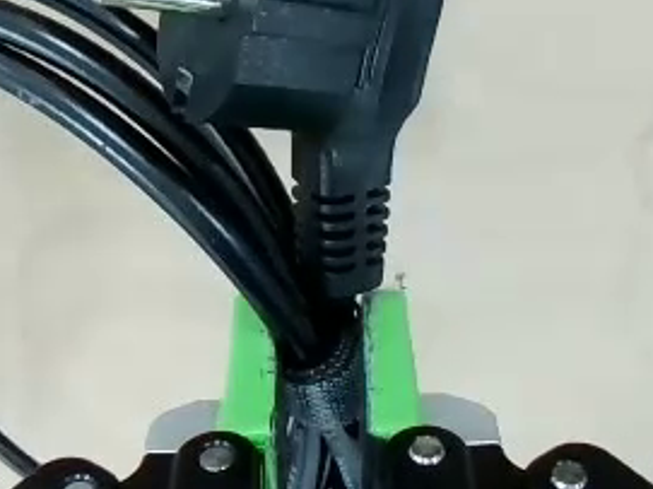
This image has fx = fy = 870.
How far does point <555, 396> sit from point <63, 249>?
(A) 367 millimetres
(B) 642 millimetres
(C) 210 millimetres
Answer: C
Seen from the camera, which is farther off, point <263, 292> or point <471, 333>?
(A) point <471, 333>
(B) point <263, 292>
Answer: A
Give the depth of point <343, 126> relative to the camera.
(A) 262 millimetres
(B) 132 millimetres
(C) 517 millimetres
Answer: B
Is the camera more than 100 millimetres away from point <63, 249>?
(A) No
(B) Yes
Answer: B
